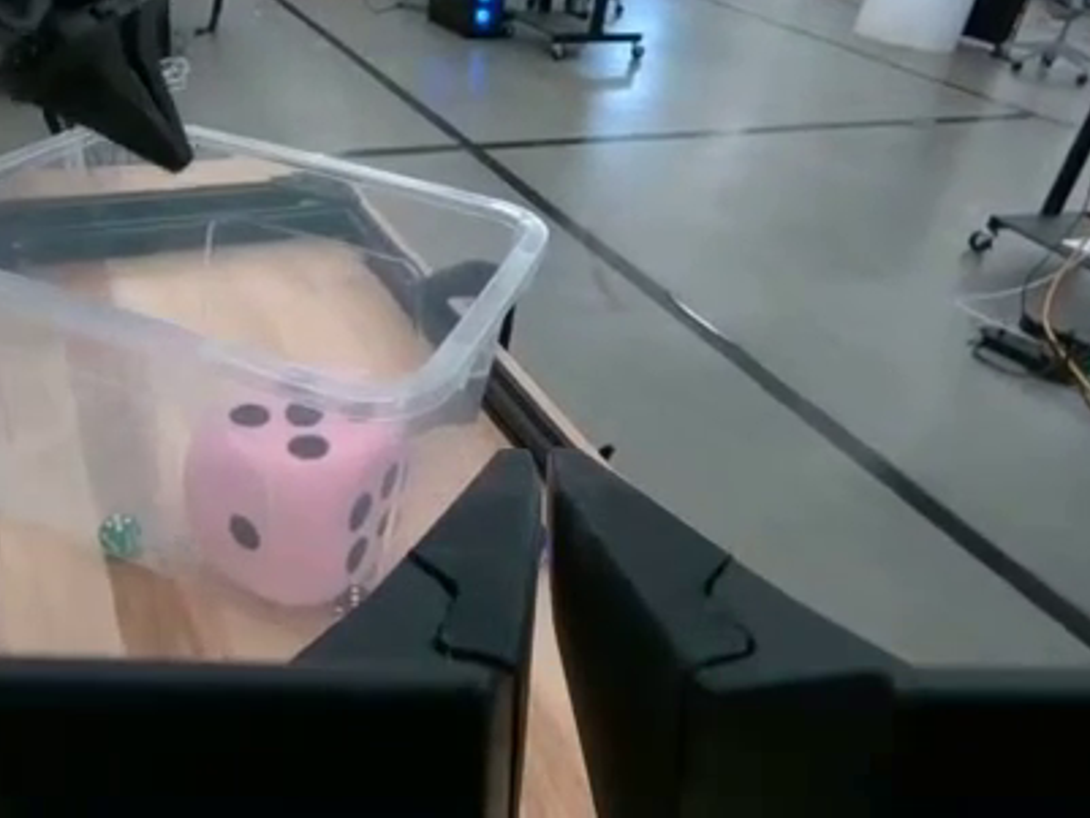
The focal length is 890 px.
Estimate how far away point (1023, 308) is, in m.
2.71
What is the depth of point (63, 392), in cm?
34.8
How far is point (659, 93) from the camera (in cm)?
430.7
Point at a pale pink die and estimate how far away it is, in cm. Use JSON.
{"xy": [297, 468], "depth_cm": 32.3}
